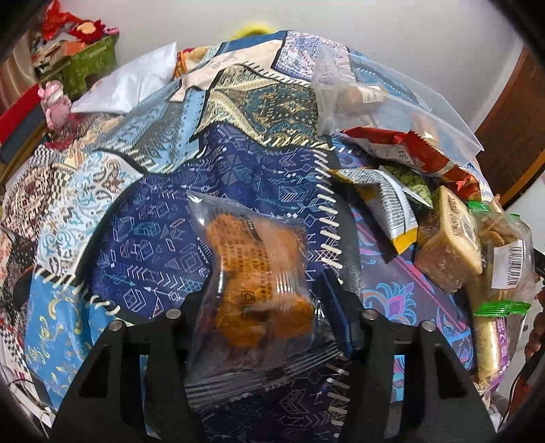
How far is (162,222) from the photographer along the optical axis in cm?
14.1

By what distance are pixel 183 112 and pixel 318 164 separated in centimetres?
18.0

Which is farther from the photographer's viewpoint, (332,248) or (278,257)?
(332,248)

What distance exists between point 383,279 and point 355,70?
34.1cm

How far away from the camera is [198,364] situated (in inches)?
2.48

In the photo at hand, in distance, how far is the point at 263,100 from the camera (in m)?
0.259

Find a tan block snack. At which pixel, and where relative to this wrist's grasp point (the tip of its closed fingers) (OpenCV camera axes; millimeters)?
(449, 242), offset (117, -20, -29)

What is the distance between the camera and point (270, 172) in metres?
0.178

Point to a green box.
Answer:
[85,64]

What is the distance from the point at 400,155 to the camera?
0.456 ft

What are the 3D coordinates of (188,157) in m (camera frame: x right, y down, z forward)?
(-0.082, -0.061, 0.186)

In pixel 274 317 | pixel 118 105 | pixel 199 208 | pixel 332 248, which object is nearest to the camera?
pixel 274 317

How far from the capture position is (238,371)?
0.071m

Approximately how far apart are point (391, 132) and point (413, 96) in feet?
0.885

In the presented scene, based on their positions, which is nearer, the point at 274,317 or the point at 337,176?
the point at 274,317

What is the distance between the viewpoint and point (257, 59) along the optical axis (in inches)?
11.16

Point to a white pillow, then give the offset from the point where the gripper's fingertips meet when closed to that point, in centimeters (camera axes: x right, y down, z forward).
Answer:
(129, 85), offset (-47.7, -48.3, 33.1)

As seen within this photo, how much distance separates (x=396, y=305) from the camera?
110mm

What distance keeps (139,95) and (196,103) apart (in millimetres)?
470

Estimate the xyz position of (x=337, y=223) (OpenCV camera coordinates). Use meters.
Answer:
(0.045, 0.002, 0.143)
